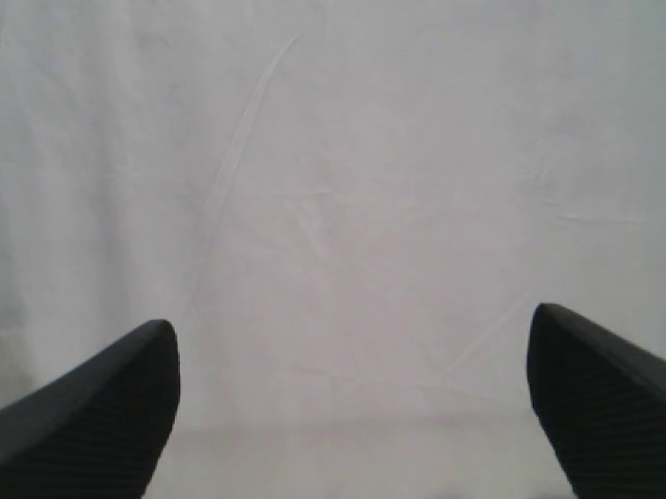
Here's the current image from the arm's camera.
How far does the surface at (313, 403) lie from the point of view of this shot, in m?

0.655

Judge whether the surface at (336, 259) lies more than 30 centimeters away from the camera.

Yes.

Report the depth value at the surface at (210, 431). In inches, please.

26.6

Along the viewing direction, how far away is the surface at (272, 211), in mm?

640

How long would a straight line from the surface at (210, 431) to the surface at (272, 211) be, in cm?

30.2

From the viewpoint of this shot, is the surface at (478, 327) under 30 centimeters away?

No.

